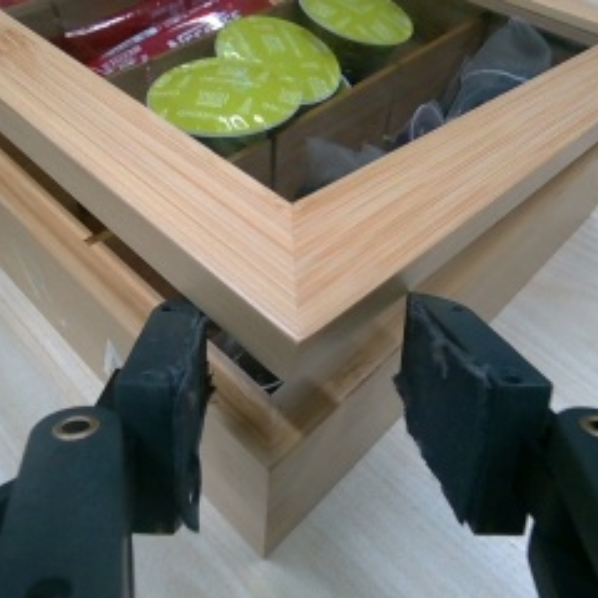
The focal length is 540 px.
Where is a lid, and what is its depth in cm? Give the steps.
Pixel: (220, 95)
Endpoints: (148, 97), (300, 97)
Size in pixels = 300 - 148 = 152 px
Actual size ≈ 5.2 cm
Depth = focal length × actual size / size in pixels = 540 × 5.2 / 152 = 18.5 cm
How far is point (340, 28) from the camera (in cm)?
22.7
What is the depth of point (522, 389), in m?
0.068
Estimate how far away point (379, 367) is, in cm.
11.4
